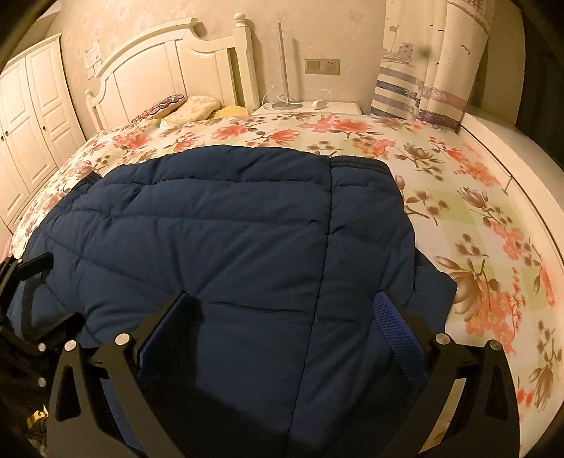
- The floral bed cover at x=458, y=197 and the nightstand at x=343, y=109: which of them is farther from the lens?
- The nightstand
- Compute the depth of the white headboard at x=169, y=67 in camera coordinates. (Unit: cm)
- 88.8 centimetres
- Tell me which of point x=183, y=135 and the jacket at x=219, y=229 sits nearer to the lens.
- The jacket at x=219, y=229
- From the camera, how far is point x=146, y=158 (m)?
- 0.368 metres
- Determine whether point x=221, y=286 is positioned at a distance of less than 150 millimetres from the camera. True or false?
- True
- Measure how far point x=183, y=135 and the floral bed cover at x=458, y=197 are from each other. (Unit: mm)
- 521 millimetres
